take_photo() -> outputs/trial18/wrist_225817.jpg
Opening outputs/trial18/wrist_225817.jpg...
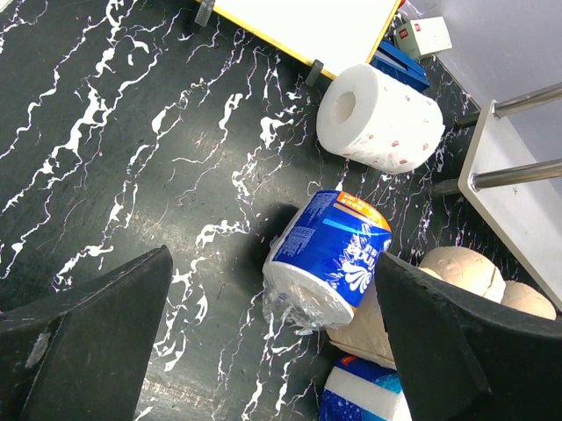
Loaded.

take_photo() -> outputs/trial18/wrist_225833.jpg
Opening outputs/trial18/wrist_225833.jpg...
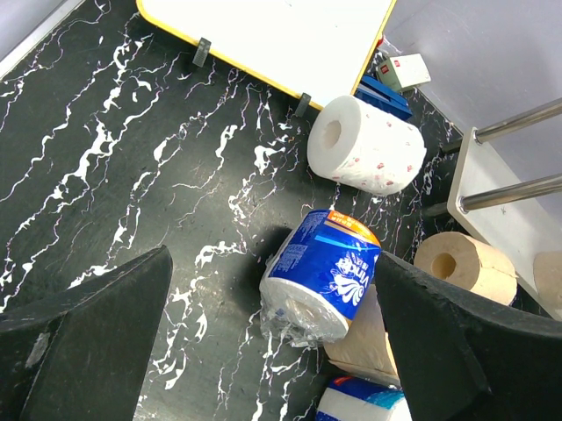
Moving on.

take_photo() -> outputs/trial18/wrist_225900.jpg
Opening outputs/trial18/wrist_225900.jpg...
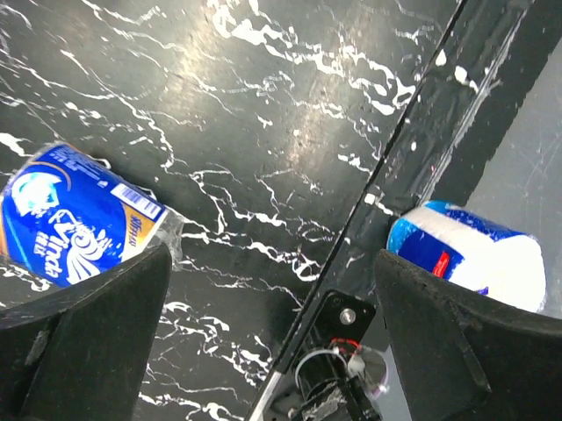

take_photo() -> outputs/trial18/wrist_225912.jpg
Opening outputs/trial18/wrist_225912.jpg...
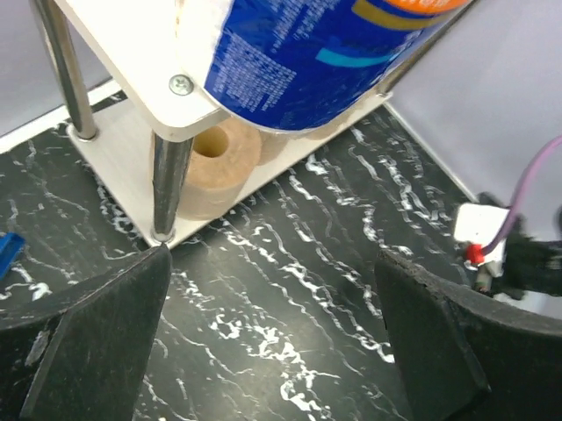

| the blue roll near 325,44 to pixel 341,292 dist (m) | 0.472 |
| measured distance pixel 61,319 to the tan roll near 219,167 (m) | 0.287 |
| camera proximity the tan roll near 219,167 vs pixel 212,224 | tan roll near 219,167 |
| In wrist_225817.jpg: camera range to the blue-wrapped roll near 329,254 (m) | 0.323 |
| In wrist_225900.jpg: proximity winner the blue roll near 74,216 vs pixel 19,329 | pixel 19,329 |
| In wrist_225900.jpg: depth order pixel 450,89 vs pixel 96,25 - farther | pixel 450,89 |
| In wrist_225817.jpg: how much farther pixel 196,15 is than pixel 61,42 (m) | 0.072 |
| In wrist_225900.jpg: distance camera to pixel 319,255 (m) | 0.396 |
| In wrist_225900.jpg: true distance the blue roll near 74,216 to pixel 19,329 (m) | 0.214 |
